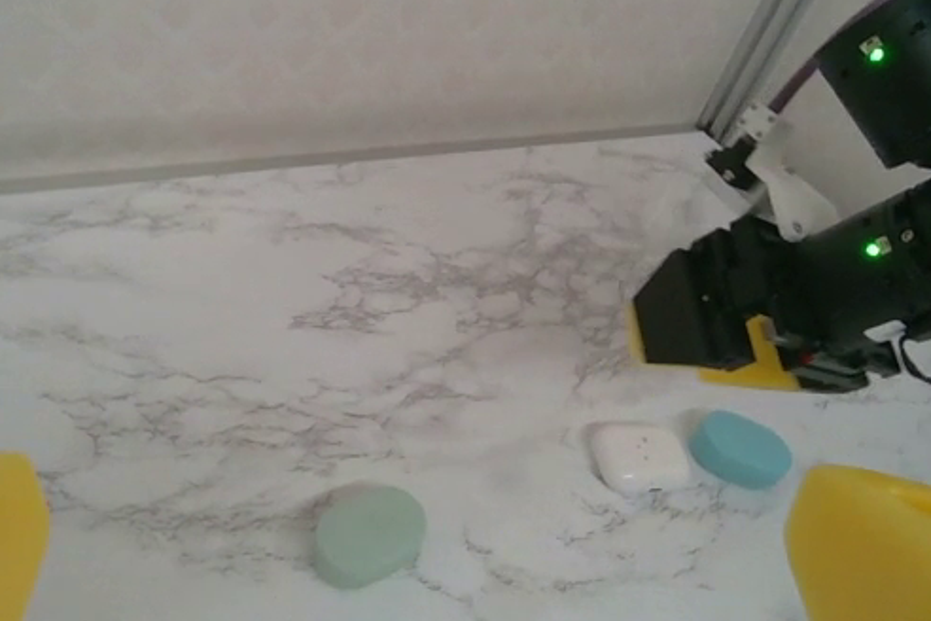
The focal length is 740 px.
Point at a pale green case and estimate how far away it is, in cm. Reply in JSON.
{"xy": [368, 534], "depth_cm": 37.7}
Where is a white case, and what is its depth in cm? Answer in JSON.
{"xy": [638, 455], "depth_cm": 45.2}
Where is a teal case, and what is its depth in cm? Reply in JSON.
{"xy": [740, 447], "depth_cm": 47.3}
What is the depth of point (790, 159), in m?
0.839
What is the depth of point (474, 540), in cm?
40.9
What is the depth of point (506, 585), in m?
0.393
